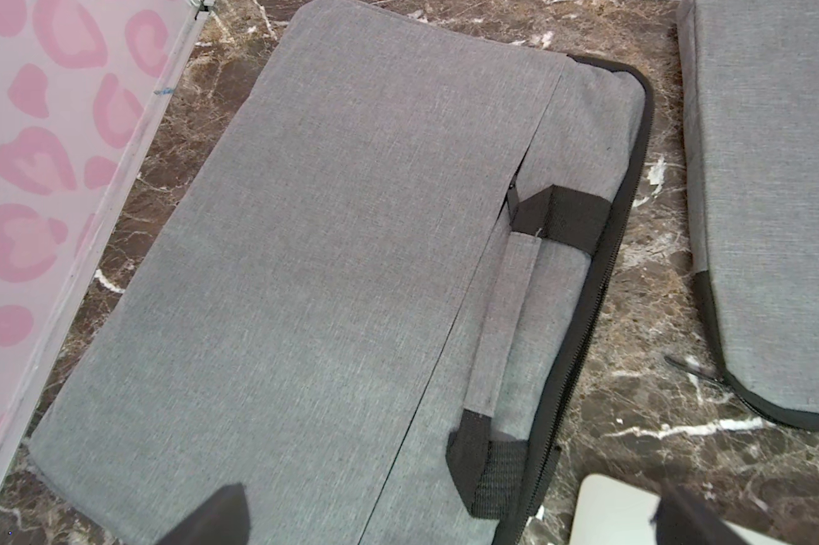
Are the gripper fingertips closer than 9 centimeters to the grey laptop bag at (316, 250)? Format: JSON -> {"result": false}
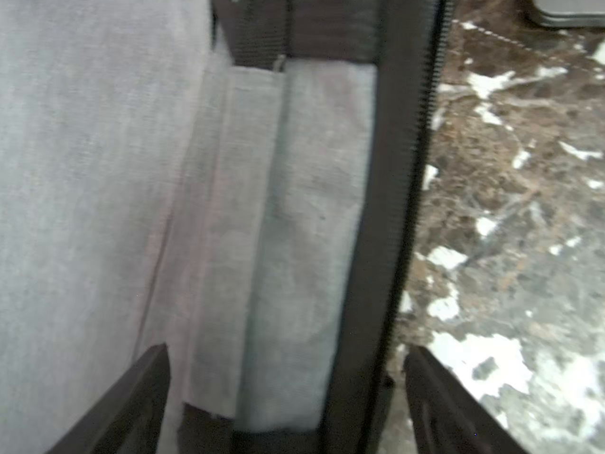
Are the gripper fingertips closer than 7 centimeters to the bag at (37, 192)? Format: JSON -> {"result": false}
